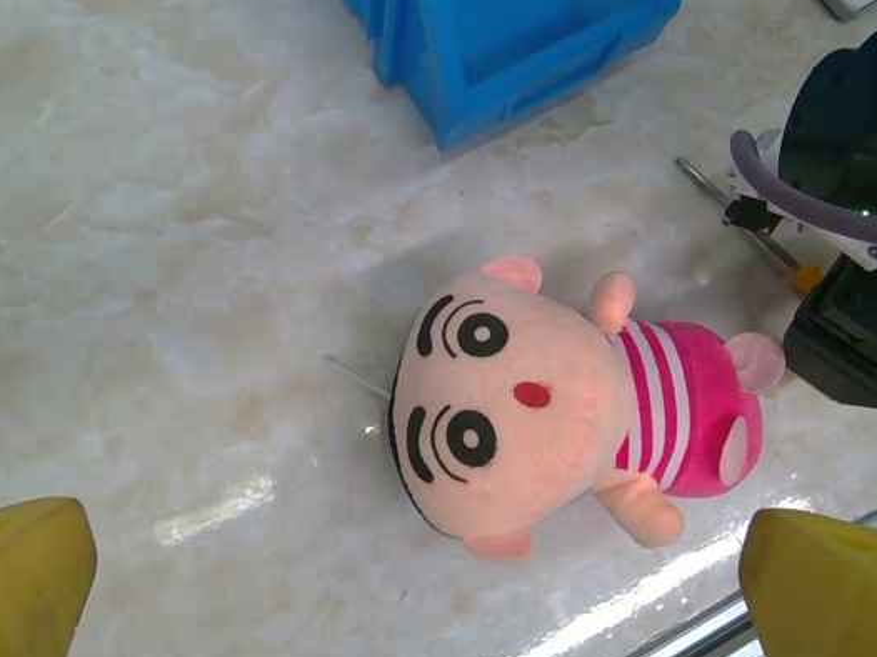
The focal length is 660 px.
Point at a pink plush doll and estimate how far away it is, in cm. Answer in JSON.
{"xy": [529, 406], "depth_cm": 26.3}
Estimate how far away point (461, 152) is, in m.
0.387
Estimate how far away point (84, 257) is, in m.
0.352
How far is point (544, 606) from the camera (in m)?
0.332
